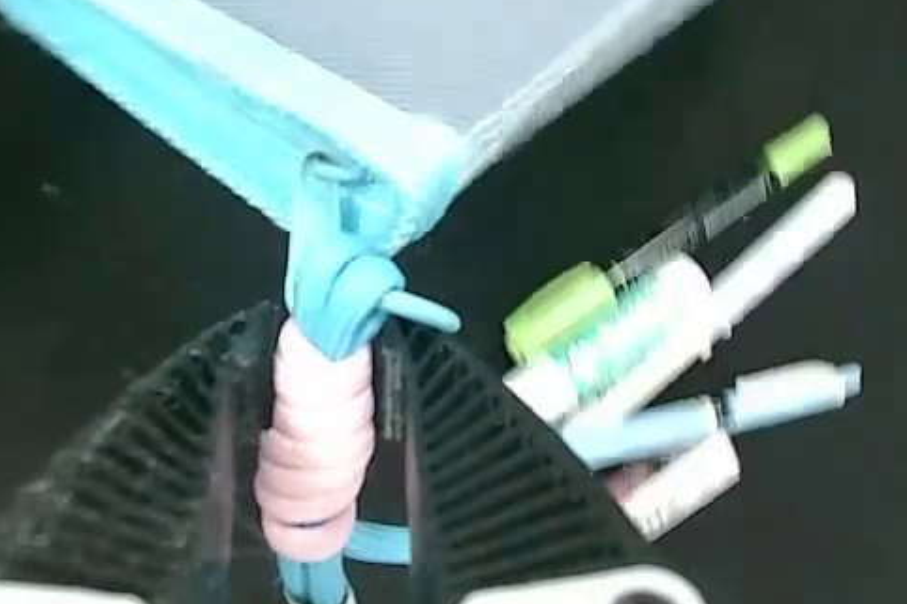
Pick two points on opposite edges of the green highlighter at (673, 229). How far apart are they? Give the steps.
Real size ≈ 14.3 cm
Edge pixels: (507, 347), (826, 123)
Apparent size = √((826 - 507)² + (347 - 123)²) = 390 px
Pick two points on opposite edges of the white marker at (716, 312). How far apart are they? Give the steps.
Real size ≈ 12.9 cm
Edge pixels: (601, 424), (851, 182)
Apparent size = √((851 - 601)² + (424 - 182)²) = 348 px
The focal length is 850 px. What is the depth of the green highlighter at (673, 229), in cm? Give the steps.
Depth = focal length · real size / apparent size = 850 · 14.3 / 390 = 31.2 cm
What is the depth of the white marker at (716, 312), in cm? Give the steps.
Depth = focal length · real size / apparent size = 850 · 12.9 / 348 = 31.5 cm
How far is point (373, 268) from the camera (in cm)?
12.9
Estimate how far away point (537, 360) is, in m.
0.291
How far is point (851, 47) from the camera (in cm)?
30.9
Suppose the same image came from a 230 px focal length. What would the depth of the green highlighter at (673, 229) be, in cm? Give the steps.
Depth = focal length · real size / apparent size = 230 · 14.3 / 390 = 8.4 cm
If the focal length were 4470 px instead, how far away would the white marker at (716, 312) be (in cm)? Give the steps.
Depth = focal length · real size / apparent size = 4470 · 12.9 / 348 = 165.7 cm
